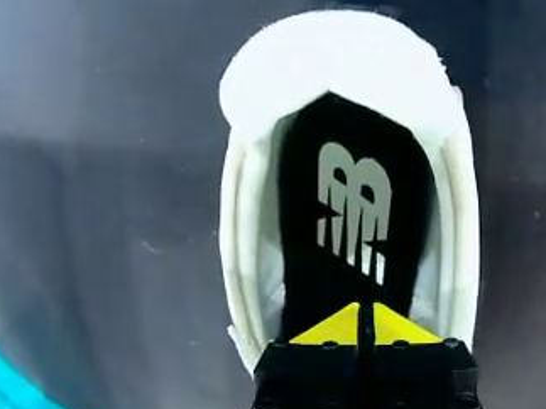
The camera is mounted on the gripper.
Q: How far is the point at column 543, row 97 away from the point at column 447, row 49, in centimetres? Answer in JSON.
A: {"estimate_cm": 5.8}
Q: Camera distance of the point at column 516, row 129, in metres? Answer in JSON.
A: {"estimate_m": 0.146}
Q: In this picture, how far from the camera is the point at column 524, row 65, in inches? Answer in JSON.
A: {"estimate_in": 5.4}
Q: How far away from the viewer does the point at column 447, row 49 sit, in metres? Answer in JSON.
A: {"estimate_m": 0.150}
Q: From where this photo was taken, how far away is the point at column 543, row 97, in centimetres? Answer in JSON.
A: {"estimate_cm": 13.7}
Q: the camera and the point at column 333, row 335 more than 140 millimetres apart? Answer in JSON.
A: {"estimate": false}
